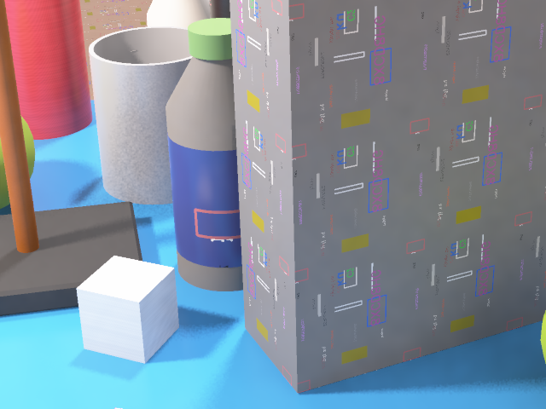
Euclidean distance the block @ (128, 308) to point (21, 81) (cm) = 30.6
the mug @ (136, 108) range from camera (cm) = 66.7
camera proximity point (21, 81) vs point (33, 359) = point (33, 359)
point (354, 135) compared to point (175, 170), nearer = point (354, 135)
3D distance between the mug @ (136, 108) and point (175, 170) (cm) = 10.1
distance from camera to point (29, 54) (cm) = 76.8
